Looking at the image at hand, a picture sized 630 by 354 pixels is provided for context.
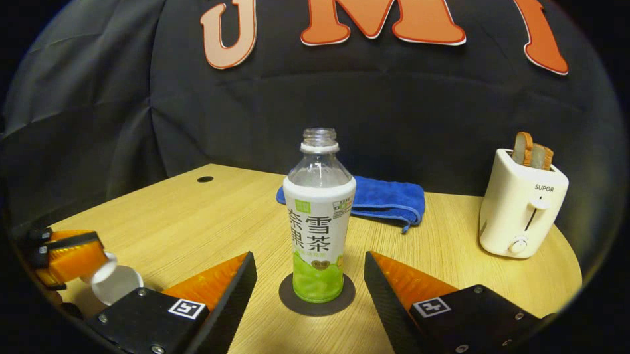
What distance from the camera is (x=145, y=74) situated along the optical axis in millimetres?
499

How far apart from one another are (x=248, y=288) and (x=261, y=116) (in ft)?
1.649

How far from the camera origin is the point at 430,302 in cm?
7.0

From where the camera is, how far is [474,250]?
25.4 centimetres

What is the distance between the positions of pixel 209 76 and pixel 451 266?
2.539 ft

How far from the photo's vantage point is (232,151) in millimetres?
617

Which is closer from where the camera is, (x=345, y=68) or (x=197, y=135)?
(x=345, y=68)

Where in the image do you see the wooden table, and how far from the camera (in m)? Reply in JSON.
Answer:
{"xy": [199, 220], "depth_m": 0.359}

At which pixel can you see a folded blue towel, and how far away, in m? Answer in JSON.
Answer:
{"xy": [385, 200], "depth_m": 0.376}

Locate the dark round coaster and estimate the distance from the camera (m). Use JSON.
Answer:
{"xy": [337, 306], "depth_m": 0.194}

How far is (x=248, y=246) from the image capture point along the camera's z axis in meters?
0.304

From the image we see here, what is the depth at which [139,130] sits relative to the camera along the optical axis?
583 millimetres

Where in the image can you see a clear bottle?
[318,220]

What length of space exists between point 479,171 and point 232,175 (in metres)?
0.651

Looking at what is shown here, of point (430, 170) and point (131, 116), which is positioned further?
point (131, 116)

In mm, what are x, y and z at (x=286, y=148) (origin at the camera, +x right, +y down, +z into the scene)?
(-75, -86, 553)

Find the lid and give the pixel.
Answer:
(116, 283)

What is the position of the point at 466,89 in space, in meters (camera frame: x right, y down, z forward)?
(0.310, -0.193, 0.314)

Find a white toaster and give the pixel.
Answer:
(518,203)

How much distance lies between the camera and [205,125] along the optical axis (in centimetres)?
60.2

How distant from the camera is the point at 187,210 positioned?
38.7 cm

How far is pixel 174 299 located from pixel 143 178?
0.884m
